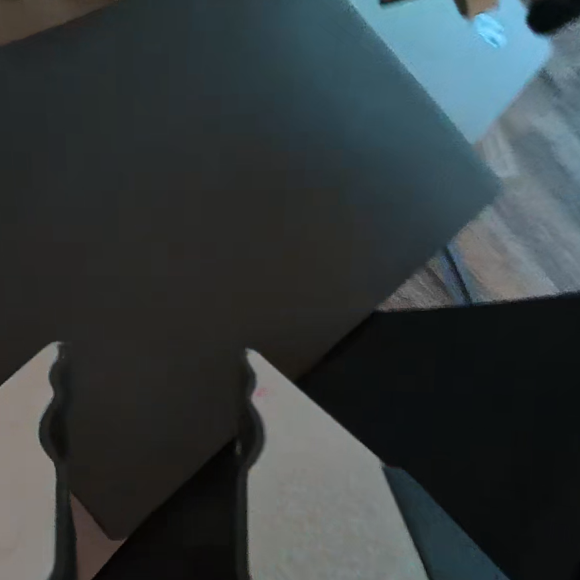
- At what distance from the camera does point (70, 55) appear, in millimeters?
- 379 millimeters
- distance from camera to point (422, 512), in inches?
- 3.4 inches
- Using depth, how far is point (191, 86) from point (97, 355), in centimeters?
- 22.0 centimeters
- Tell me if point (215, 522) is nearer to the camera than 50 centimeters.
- yes
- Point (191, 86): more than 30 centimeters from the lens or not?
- yes
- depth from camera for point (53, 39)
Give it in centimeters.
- 37.7 centimeters
